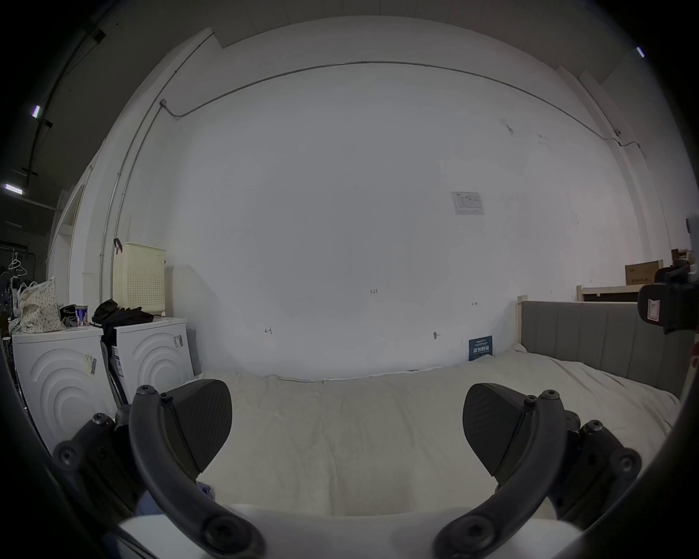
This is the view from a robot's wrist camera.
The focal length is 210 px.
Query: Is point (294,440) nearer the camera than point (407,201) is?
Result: yes
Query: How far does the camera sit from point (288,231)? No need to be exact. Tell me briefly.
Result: 121 cm, roughly.
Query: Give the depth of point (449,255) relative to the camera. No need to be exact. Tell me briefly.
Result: Maybe 114 cm.
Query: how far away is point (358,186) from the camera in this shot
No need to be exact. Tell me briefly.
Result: Roughly 120 cm.
